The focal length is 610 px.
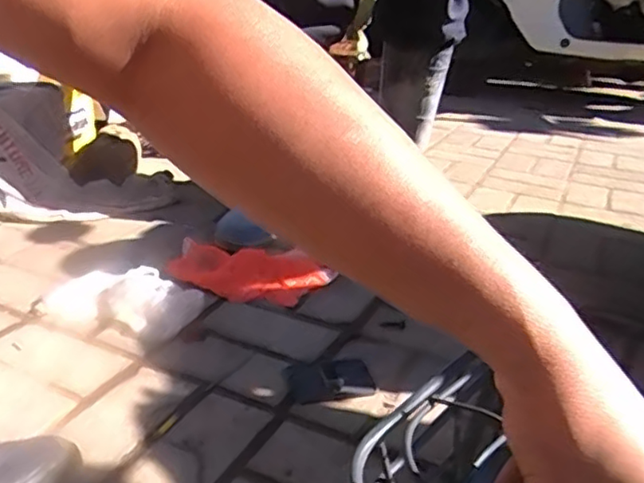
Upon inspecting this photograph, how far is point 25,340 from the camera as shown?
76.9 cm

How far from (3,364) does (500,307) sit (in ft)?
2.20

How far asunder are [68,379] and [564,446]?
61.2cm

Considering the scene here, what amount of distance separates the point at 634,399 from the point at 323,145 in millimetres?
173

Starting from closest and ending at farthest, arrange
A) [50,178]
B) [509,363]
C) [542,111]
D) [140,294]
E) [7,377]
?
[509,363], [7,377], [140,294], [50,178], [542,111]

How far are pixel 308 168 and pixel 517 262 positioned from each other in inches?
3.97

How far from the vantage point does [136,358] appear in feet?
2.48

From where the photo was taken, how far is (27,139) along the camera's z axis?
114.2 centimetres

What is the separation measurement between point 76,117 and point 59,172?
20.9 centimetres

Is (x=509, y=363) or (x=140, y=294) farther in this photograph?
(x=140, y=294)

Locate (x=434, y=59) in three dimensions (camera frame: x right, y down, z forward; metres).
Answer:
(0.210, -0.341, 1.146)

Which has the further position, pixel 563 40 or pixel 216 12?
pixel 563 40

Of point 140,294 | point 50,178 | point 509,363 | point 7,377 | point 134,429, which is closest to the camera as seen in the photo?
point 509,363

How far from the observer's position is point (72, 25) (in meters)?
0.23

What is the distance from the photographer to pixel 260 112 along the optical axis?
258 millimetres

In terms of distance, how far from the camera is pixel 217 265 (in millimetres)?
967

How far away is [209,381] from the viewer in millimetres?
733

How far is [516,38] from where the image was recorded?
2.48 m

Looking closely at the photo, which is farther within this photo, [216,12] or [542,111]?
[542,111]

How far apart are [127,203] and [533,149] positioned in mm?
1173

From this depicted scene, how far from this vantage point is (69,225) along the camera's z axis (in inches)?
43.65

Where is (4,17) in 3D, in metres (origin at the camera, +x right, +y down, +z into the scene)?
(-0.121, -0.085, 0.225)

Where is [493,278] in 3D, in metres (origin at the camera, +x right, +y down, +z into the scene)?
(0.071, 0.015, 0.257)
